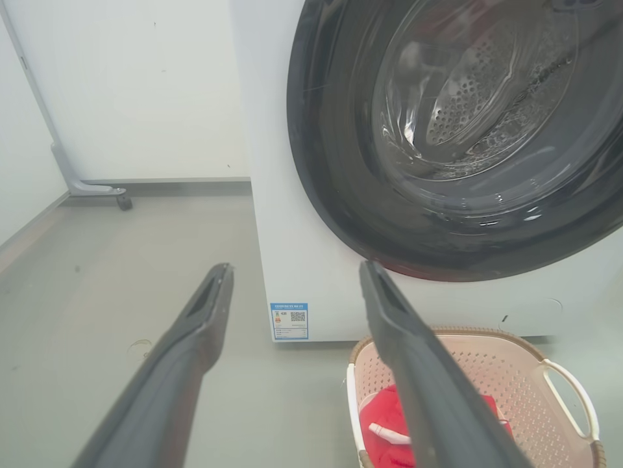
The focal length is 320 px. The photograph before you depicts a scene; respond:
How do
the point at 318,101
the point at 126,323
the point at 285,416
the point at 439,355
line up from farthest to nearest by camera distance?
the point at 126,323 → the point at 285,416 → the point at 318,101 → the point at 439,355

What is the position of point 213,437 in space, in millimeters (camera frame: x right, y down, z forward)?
(-166, 344, 513)

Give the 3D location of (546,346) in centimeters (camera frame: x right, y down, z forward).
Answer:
(49.4, 23.6, 65.8)

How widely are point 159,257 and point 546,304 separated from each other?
94.5 centimetres

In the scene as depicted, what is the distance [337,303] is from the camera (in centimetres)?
57.0

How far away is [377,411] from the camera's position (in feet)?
1.660

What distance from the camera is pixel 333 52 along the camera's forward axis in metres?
0.322

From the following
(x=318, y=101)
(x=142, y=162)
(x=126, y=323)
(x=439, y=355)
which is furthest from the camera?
(x=142, y=162)

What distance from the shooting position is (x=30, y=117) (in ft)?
3.134

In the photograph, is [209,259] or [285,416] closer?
[285,416]

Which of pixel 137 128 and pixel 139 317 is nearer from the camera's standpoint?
pixel 139 317

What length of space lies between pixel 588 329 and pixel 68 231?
1.504 metres

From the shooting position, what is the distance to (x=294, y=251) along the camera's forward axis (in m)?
0.497

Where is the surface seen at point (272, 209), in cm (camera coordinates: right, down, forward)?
(-5.6, -3.4, 45.2)

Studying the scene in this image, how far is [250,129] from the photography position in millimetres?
386

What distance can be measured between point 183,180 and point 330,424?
973 millimetres

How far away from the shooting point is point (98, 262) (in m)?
0.905

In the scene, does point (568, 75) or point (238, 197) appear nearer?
point (568, 75)

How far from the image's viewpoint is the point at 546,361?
0.461 m

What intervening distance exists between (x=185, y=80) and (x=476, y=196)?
0.890 meters

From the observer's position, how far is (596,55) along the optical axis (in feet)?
1.142

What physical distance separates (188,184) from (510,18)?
110.5 centimetres

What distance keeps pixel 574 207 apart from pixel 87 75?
1.224 metres
